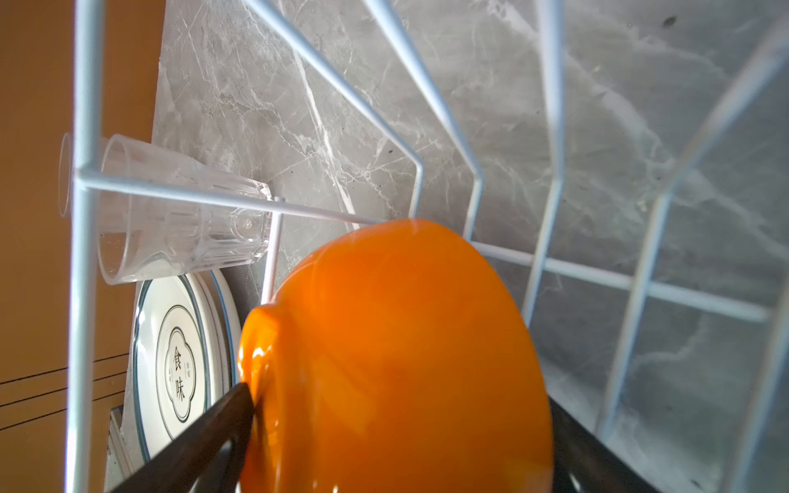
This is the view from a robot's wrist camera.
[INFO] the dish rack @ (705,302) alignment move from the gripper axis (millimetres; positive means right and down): (100, -33)
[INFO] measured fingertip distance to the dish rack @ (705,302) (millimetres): 106
